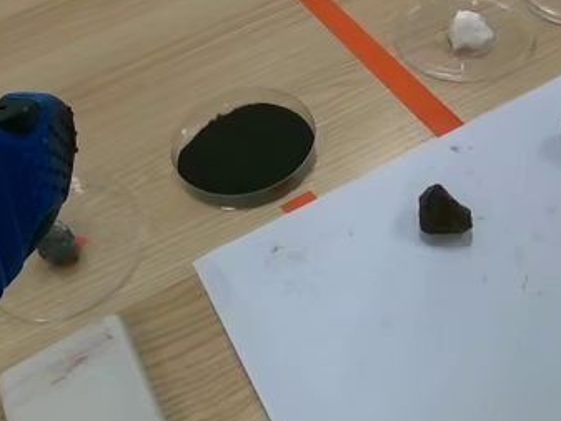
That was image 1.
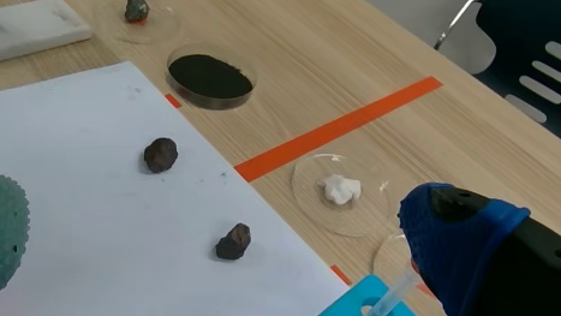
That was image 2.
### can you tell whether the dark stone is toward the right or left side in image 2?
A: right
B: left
B: left

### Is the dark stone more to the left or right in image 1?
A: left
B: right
B: right

